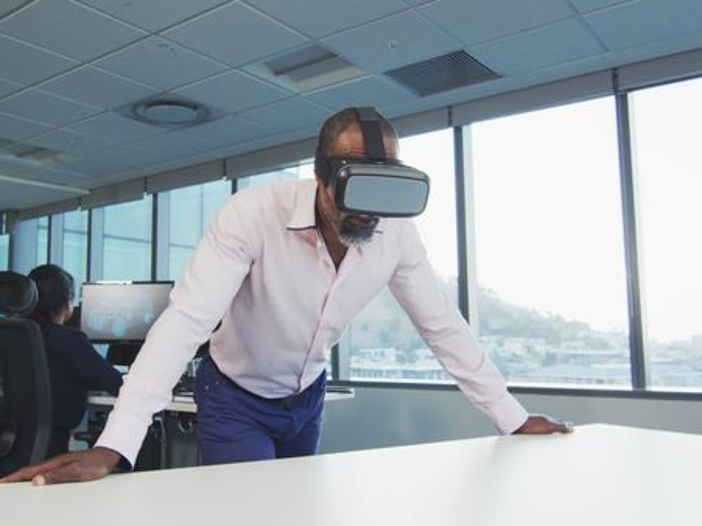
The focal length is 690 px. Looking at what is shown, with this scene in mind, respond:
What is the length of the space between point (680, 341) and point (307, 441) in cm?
300

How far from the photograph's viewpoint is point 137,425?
108 cm

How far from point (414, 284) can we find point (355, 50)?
245cm

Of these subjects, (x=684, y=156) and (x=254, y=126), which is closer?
(x=684, y=156)

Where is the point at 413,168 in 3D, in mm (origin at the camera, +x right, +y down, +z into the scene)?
(96, -147, 1089)

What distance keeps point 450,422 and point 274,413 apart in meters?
3.05

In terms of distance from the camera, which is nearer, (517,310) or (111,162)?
(517,310)

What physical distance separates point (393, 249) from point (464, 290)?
3.17m

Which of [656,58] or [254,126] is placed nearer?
[656,58]

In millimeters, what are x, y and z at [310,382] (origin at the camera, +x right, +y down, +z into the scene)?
(-95, 278, 1613)

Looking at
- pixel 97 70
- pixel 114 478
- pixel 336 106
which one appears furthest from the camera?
pixel 336 106

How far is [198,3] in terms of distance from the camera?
3.17m

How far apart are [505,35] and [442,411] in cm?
229

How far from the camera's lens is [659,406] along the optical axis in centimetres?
379

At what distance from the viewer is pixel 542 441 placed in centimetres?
135

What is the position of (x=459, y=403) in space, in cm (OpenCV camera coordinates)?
(68, 89, 441)

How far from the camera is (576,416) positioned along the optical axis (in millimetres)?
4061

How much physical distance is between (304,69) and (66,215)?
4.65 m

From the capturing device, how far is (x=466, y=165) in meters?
4.76

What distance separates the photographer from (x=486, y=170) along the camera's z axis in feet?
15.6

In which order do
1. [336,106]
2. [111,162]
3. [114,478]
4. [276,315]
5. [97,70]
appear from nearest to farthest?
[114,478], [276,315], [97,70], [336,106], [111,162]

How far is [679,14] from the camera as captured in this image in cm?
343

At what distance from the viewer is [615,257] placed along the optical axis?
4.19 meters
